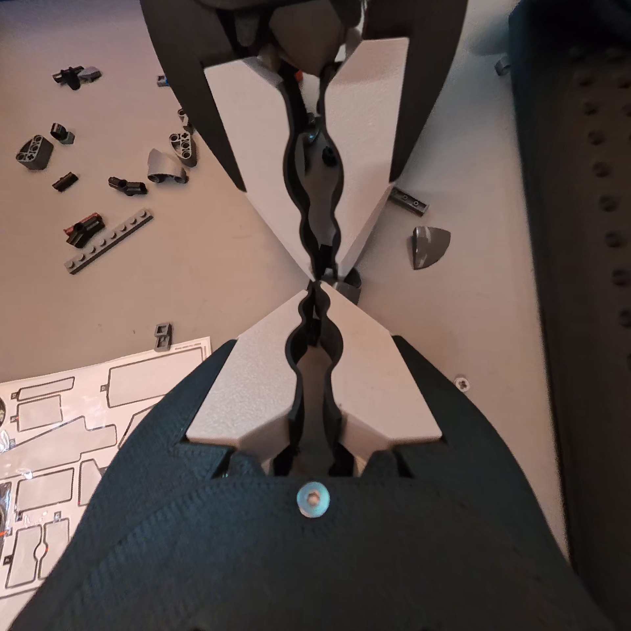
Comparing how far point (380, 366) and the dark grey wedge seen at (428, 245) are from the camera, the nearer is point (380, 366).
